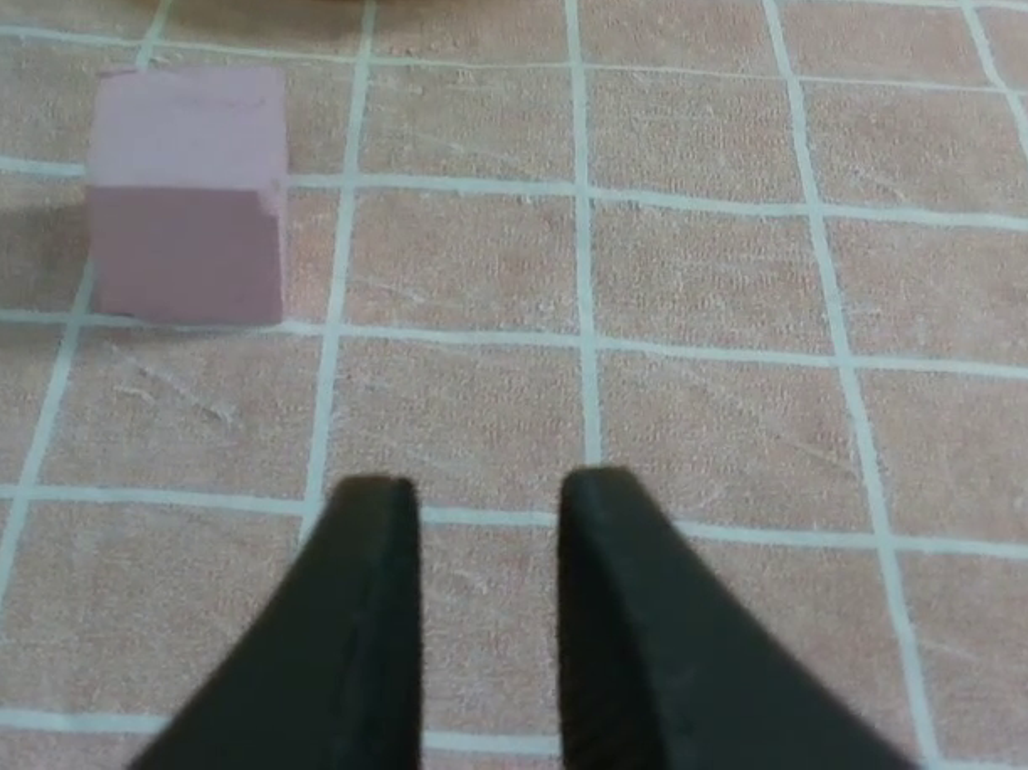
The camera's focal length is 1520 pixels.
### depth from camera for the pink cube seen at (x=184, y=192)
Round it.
26 cm

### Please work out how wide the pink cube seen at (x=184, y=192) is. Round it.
3 cm

